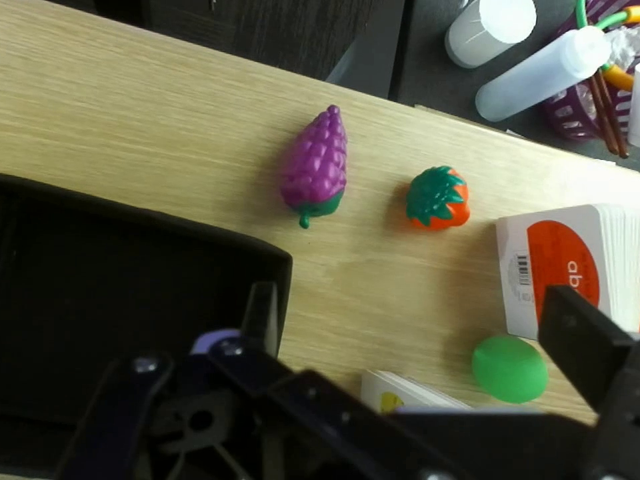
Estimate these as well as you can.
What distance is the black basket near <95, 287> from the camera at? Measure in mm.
Around 304 mm

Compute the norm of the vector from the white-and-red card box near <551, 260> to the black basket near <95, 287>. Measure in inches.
Around 11.8 in

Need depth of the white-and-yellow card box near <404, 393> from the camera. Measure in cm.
Around 29.3 cm

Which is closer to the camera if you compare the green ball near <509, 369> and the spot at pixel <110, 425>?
The spot at pixel <110, 425>

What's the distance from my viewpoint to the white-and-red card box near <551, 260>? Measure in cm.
Around 33.3 cm

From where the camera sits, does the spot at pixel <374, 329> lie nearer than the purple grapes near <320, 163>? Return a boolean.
False

